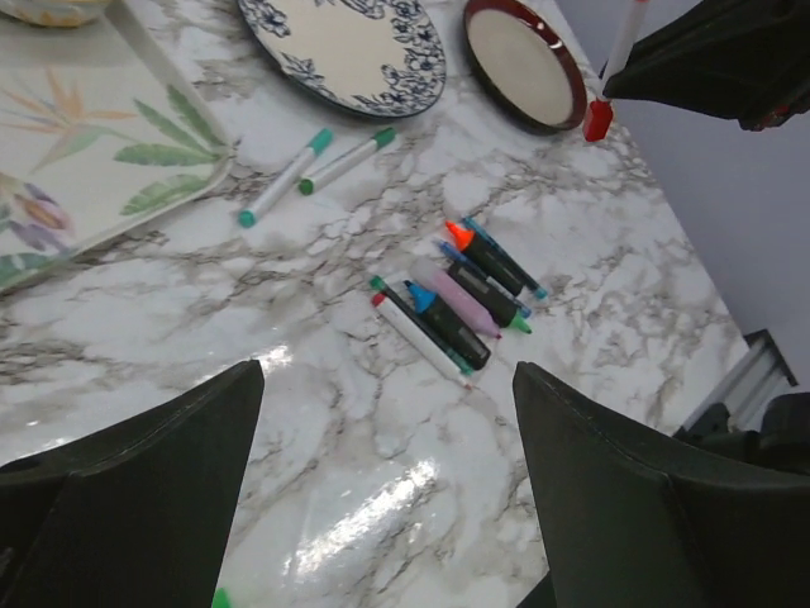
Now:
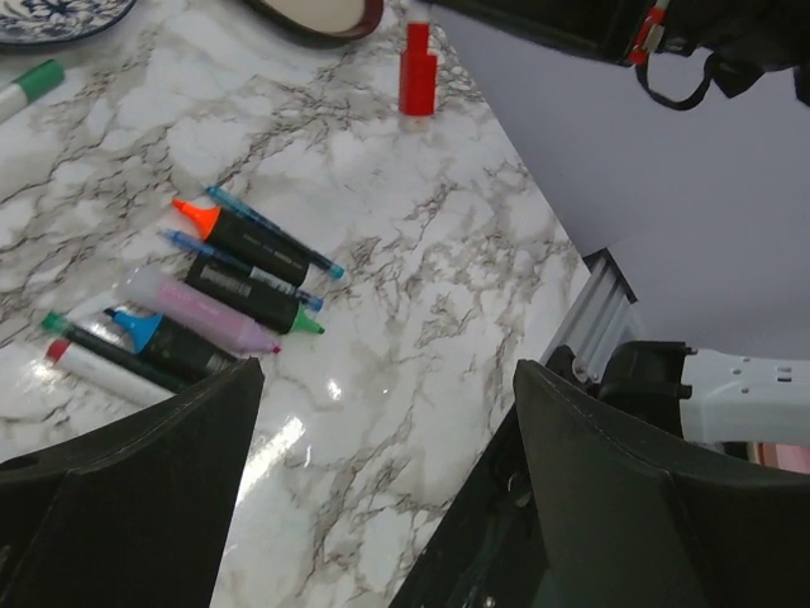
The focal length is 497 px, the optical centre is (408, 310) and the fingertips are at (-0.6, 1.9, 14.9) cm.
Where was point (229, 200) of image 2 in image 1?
[477, 228]
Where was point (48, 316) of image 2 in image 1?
[374, 278]
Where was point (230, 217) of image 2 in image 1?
[478, 239]
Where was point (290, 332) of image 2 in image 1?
[508, 327]
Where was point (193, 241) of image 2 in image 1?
[454, 250]
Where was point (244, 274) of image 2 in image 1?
[483, 279]
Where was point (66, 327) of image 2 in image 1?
[383, 287]
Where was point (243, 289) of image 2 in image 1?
[483, 288]
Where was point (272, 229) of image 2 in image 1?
[502, 253]
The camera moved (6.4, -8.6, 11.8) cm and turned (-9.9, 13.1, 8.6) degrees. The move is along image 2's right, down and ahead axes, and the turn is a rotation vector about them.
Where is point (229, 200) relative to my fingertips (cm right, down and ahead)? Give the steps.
Match in image 1: (477, 228)
Lens distortion: small
Corrected for the turn = (477, 228) rotated by (9.9, -13.1, -8.6) degrees = (343, 135)
Parallax in x = 343 - 229 = 114 px
Pixels from centre = 343 - 408 = -65 px
Depth = (focal length × move right - pixels from centre × move ahead) / parallax = (497 × 6.4 - (-65) × 11.8) / 114 = (3180.8 - (-767)) / 114 = 3947.8 / 114 = 34.6 cm
Right of the camera = (x - centre x) × depth / focal length = (229 - 408) × 34.6 / 497 = -12.5 cm
Down from the camera = (y - centre y) × depth / focal length = (200 - 310) × 34.6 / 497 = -7.7 cm
Offset = (right, down, depth) - fingertips = (-12.5, -7.7, 34.6) - (-0.6, 1.9, 14.9) = (-11.9, -9.6, 19.7) cm
Would the fingertips close on that exact spot? no
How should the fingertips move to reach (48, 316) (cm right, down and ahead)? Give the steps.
Match in image 1: (374, 278)
Lens distortion: small
Corrected for the turn = (374, 278) rotated by (9.9, -13.1, -8.6) degrees = (242, 201)
Parallax in x = 242 - 48 = 194 px
Pixels from centre = 242 - 408 = -166 px
Depth = (focal length × move right - pixels from centre × move ahead) / parallax = (497 × 6.4 - (-166) × 11.8) / 194 = (3180.8 - (-1958.8)) / 194 = 5139.6 / 194 = 26.5 cm
Right of the camera ≈ -19.4 cm
Down from the camera ≈ 0.3 cm
Offset = (right, down, depth) - fingertips = (-19.4, 0.3, 26.5) - (-0.6, 1.9, 14.9) = (-18.8, -1.6, 11.6) cm
Would the fingertips close on that exact spot? no
